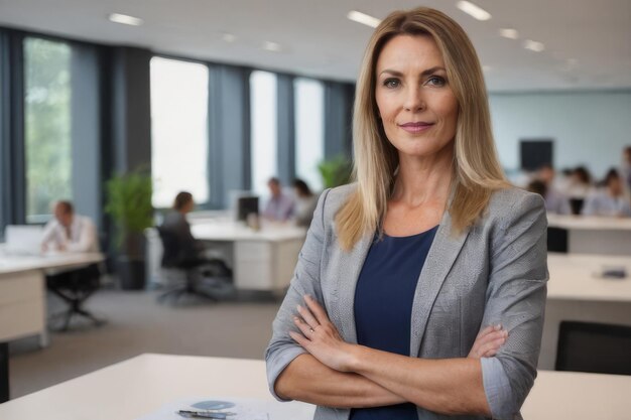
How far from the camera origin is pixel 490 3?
30.9 feet

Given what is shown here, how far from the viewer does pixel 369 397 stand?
176 centimetres

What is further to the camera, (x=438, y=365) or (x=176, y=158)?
(x=176, y=158)

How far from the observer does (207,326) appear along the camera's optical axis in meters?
8.84

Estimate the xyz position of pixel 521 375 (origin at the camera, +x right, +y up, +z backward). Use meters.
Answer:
(0.40, -0.32, -1.66)

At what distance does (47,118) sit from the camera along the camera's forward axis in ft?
38.8

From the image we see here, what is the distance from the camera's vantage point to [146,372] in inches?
119

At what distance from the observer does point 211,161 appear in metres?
15.1

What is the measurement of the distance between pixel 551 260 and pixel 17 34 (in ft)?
25.0

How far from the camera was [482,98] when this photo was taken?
1.77 meters

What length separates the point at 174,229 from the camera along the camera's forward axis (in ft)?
32.9

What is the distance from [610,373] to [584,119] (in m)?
21.9

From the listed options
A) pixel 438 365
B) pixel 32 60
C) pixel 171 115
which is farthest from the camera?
pixel 171 115

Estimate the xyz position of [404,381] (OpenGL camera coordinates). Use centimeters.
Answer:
(17, -33, -168)

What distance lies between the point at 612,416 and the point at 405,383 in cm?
113

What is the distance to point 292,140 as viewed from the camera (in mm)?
17531

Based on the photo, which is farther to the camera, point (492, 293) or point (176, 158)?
point (176, 158)

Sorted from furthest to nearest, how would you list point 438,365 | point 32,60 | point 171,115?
point 171,115
point 32,60
point 438,365

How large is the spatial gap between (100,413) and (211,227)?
9415mm

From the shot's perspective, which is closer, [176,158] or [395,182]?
[395,182]

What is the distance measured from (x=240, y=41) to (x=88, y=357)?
6.36 metres

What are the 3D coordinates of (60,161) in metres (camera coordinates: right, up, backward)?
(-3.59, 0.68, -12.15)

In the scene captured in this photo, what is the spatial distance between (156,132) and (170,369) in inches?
424
